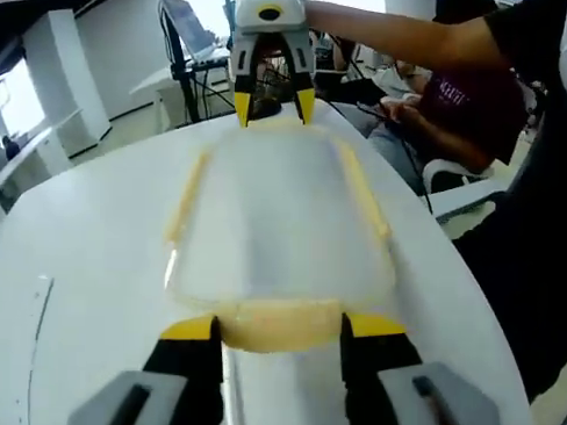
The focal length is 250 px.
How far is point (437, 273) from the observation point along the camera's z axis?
0.212m

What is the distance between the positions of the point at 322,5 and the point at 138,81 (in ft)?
15.685

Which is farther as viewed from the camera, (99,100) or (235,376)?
(99,100)

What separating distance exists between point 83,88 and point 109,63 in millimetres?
935

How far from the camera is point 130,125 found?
3267 mm

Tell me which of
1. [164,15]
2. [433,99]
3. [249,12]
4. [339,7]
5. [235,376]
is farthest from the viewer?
[433,99]

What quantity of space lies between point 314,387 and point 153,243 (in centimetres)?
26.3

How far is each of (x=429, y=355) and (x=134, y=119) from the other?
186.55 inches

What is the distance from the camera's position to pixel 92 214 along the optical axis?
0.371 meters

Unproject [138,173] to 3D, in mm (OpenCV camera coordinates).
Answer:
(-306, -80, 449)

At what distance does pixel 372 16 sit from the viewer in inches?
10.54

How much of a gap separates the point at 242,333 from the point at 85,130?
4.272 m

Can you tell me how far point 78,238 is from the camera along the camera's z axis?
325mm

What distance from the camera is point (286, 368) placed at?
0.573 ft

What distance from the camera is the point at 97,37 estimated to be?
2619mm

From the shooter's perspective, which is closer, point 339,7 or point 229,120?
point 339,7

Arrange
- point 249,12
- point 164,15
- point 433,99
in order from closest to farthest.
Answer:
point 249,12 → point 164,15 → point 433,99

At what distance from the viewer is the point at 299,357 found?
181 millimetres

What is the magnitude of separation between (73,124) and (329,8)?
4.205 meters

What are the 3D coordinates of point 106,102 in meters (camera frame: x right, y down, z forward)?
(-3.472, -2.120, 3.506)

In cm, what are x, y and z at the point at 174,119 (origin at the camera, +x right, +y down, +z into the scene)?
(-119.8, -102.5, 237.2)

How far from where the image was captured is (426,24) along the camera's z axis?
0.834 ft

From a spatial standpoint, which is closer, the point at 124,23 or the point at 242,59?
the point at 242,59
